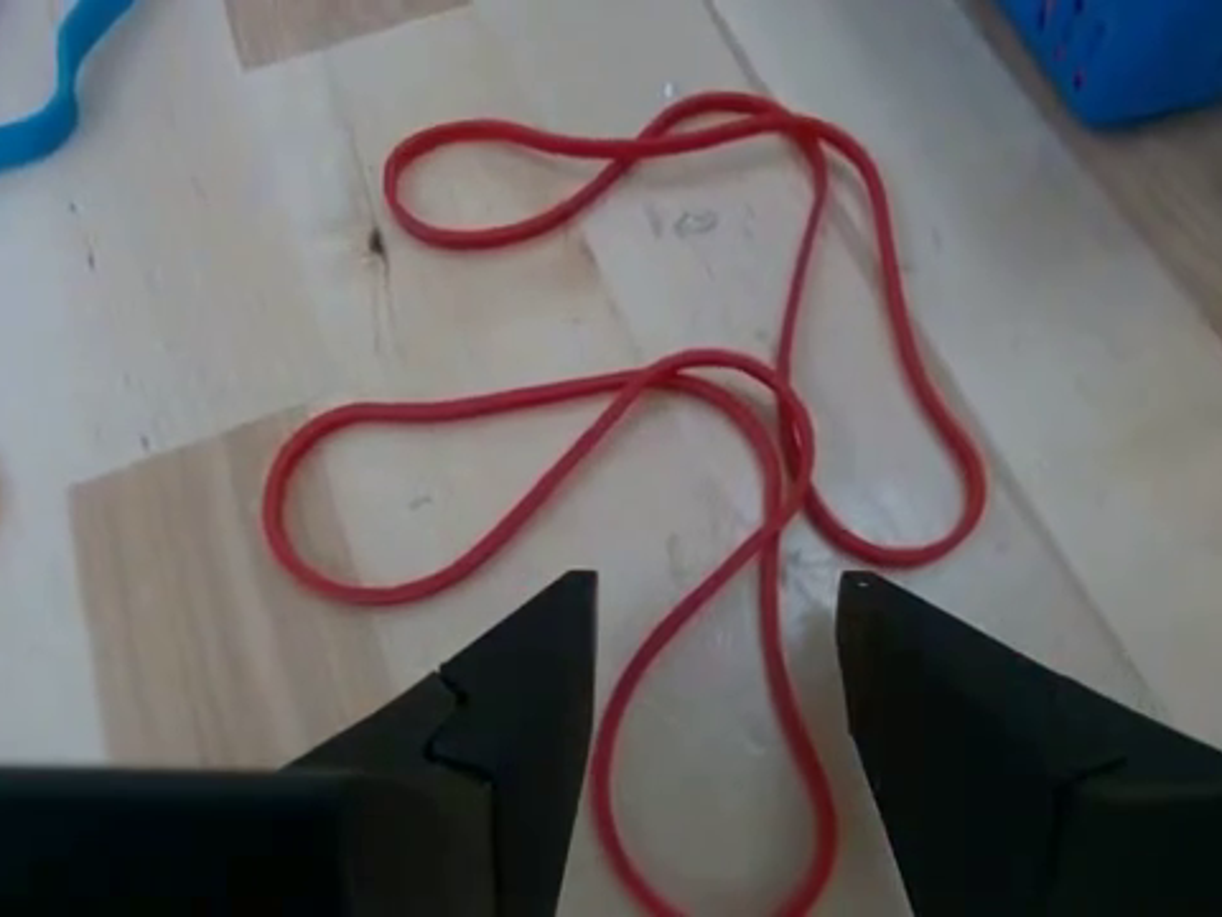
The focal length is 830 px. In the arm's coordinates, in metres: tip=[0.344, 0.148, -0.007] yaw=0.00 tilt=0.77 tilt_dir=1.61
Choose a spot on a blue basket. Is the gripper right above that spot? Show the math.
Blue basket: at (1144, 59)
Where the gripper would land: (715, 615)
Gap right in the image ≈ 0.072 m
Gap up in the image ≈ 0.086 m
Image right, in the arm's axes = (cos(yaw), sin(yaw)) = (cos(0.00), sin(0.00)) = (1.000, 0.000)
Image up, in the arm's axes = (-sin(yaw), cos(yaw)) = (0.000, 1.000)
Move = gap right × image right + gap up × image up = 0.072 × (1.000, 0.000) + 0.086 × (0.000, 1.000) = (0.072, 0.086) m
Goal = tip + move = (0.344, 0.148) + (0.072, 0.086) = (0.416, 0.234) m
Distance to move = √(0.072² + 0.086²) = 0.112 m
Lined up (within 0.02 m)? 0.112 ≥ 0.02, so no
